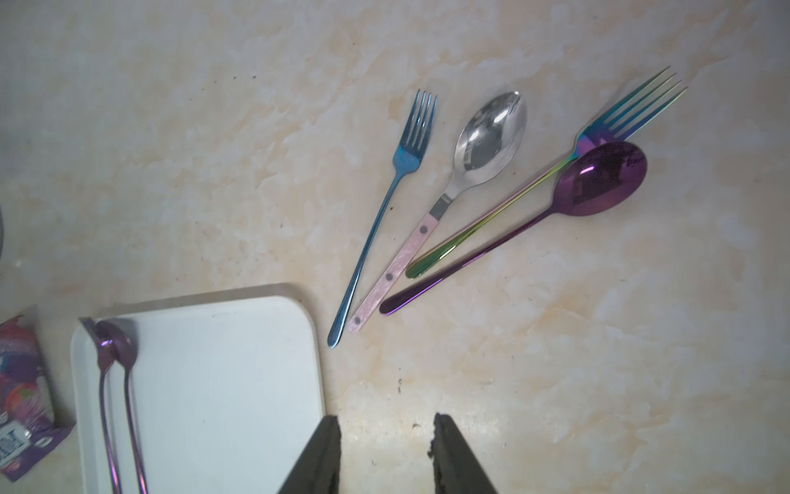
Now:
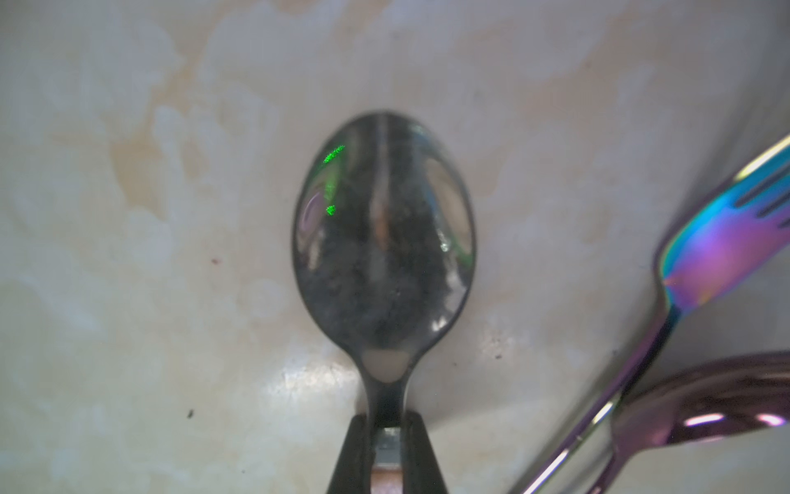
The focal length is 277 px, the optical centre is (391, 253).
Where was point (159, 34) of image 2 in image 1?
[412, 56]
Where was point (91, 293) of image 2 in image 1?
[360, 135]
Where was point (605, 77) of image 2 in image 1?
[542, 61]
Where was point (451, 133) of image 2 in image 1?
[495, 78]
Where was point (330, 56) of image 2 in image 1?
[460, 59]
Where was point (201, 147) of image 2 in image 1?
[415, 85]
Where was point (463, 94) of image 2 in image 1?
[499, 67]
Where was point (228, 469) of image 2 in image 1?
[385, 224]
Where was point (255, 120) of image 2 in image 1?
[434, 76]
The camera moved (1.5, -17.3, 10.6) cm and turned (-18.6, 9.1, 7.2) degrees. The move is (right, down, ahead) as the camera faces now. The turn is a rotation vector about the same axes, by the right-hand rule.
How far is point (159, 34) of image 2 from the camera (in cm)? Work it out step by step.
Same point in image 1: (412, 56)
Lens distortion: small, but non-square pixels can throw off triangulation
Depth by eye ≈ 6.4 cm
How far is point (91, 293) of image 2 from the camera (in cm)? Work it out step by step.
Same point in image 1: (360, 135)
Lens distortion: small
Without the rotation = (360, 135) rotated by (18.6, -9.1, -7.2) degrees = (275, 8)
Parallax in y = 8 - 293 = -285 px
Pixels from centre = 8 - 253 = -245 px
Depth = (focal length × move down - pixels from centre × move ahead) / parallax = (277 × (-17.3) - (-245) × 10.6) / (-285) = (-4792.1 - (-2597)) / (-285) = -2195.1 / (-285) = 7.7 cm
